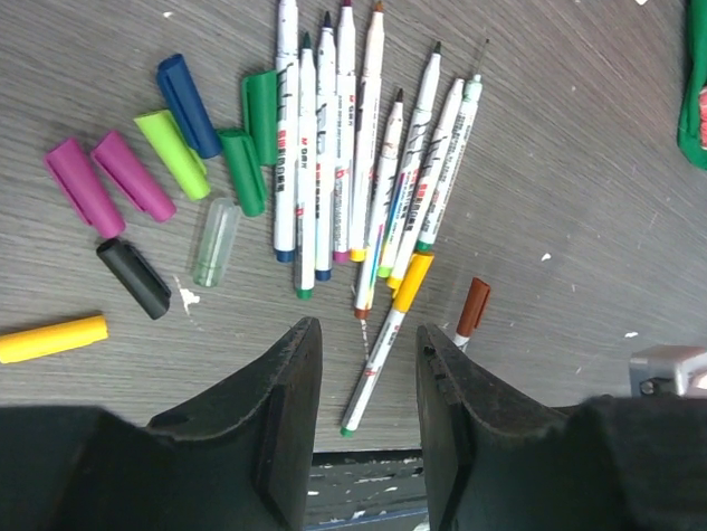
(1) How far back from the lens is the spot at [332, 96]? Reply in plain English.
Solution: Somewhere near 0.231 m.
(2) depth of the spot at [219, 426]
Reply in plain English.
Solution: Its depth is about 0.066 m.
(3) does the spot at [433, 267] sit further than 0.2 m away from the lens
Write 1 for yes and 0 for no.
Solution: 1
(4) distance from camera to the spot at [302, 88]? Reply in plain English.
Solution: About 0.223 m.
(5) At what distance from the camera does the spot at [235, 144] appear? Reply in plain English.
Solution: Roughly 0.215 m.
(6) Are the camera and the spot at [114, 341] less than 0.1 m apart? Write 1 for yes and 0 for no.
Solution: 0
